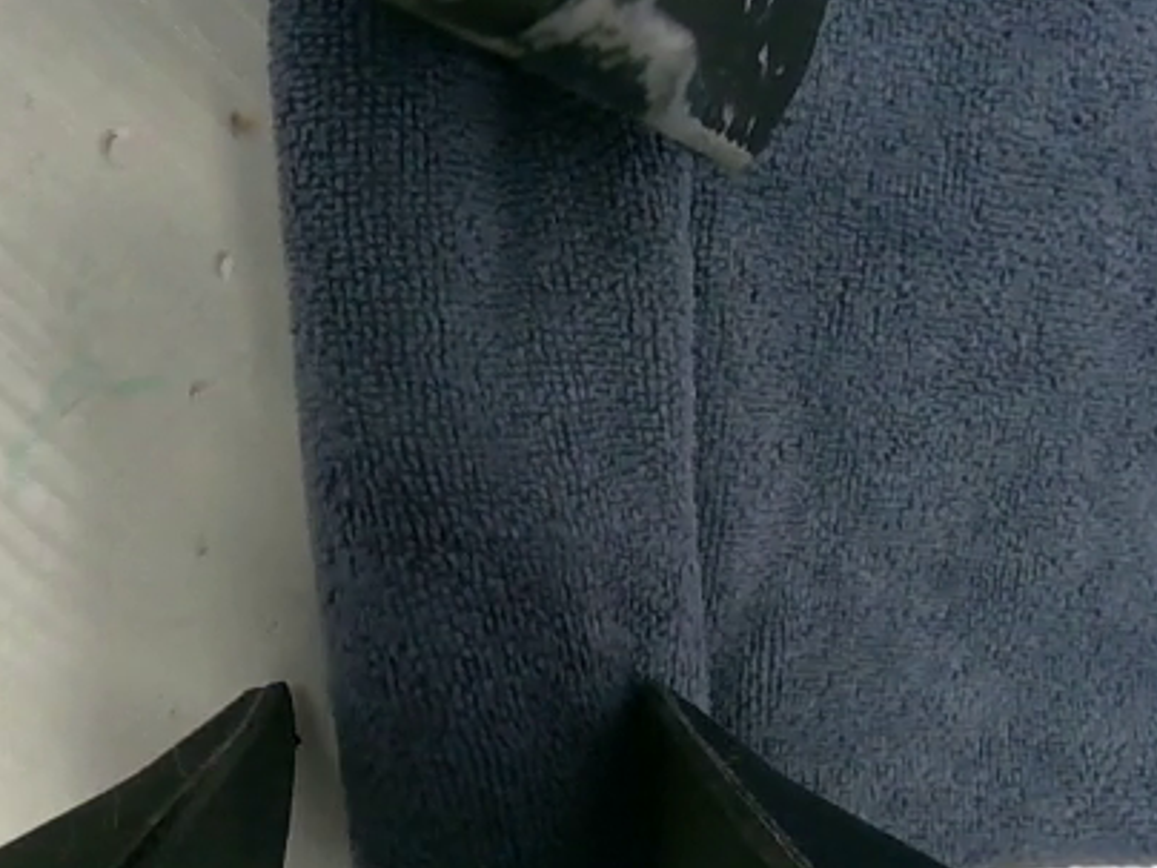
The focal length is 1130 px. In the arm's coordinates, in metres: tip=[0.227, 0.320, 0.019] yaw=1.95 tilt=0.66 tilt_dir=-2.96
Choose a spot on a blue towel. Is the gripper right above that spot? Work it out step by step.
Blue towel: pixel (929, 442)
Spot straight below the gripper: (462, 717)
Error right in the picture ≈ 0.063 m
Error up in the picture ≈ 0.035 m
Picture right, in the arm's axes = (cos(yaw), sin(yaw)) = (cos(1.95), sin(1.95)) = (-0.370, 0.929)
Picture up, in the arm's axes = (-sin(yaw), cos(yaw)) = (-0.929, -0.370)
Move = error right × picture right + error up × picture up = 0.063 × (-0.370, 0.929) + 0.035 × (-0.929, -0.370) = (-0.056, 0.046) m
Goal = tip + move = (0.227, 0.320) + (-0.056, 0.046) = (0.171, 0.366) m
Length of the move = √((-0.056)² + 0.046²) = 0.072 m
Lined up (within 0.02 m)? 0.072 ≥ 0.02, so no
